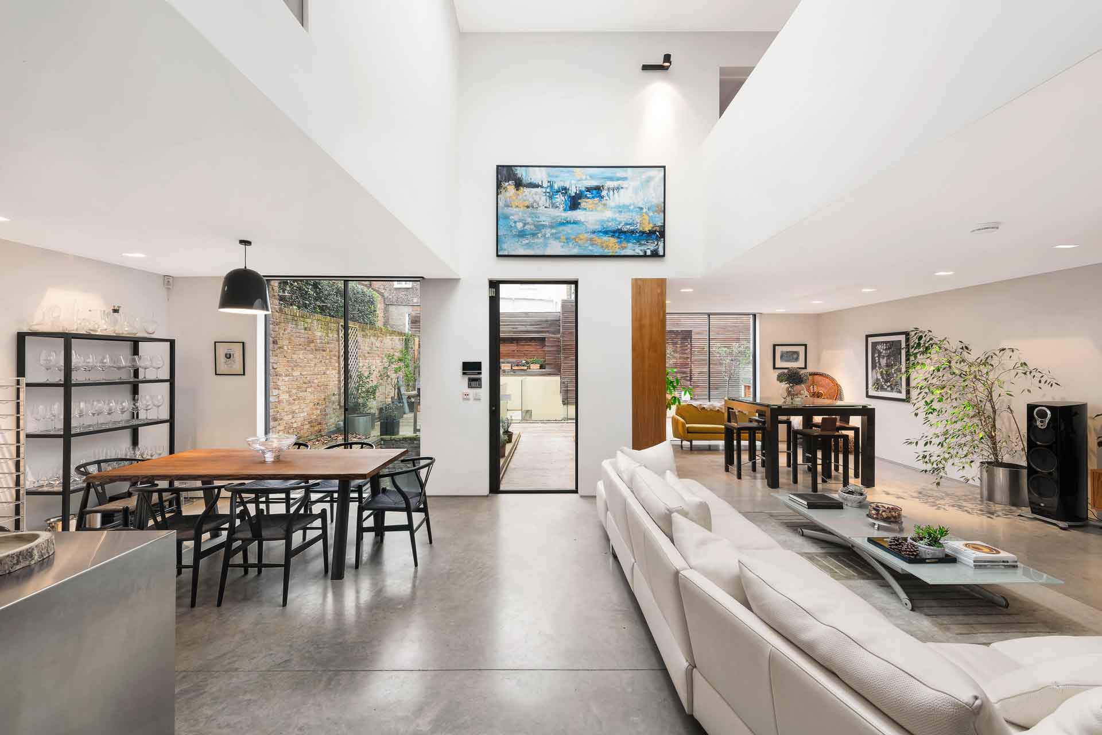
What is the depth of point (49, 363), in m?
3.65
